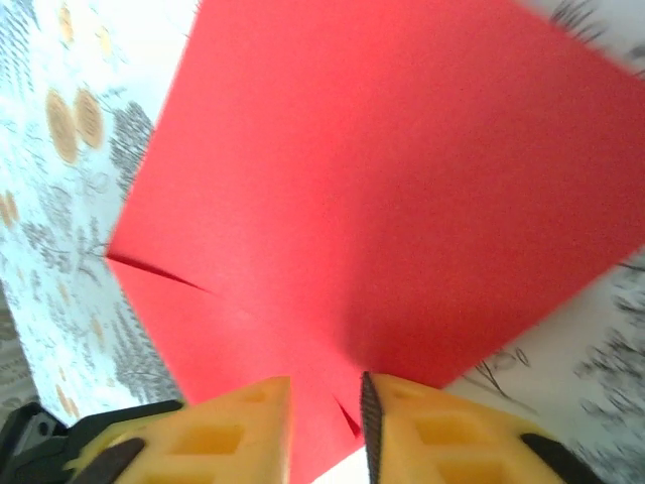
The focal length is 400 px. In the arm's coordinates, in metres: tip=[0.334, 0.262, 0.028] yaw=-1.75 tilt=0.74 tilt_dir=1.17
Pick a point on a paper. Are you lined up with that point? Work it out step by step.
Paper: pixel (359, 196)
Going straight down, the gripper lands at: (362, 367)
Gap right in the image: about 0.000 m
Gap up in the image: about 0.046 m
Image right, in the arm's axes = (cos(yaw), sin(yaw)) = (cos(-1.75), sin(-1.75)) = (-0.178, -0.984)
Image up, in the arm's axes = (-sin(yaw), cos(yaw)) = (0.984, -0.178)
Move = gap right * image right + gap up * image up = 0.000 * (-0.178, -0.984) + 0.046 * (0.984, -0.178) = (0.045, -0.008) m
New position = tip + move = (0.334, 0.262) + (0.045, -0.008) = (0.379, 0.254) m
Length of the move = sqrt(0.045^2 + (-0.008)^2) = 0.046 m
Lined up (within 0.02 m)? 0.046 >= 0.02, so no
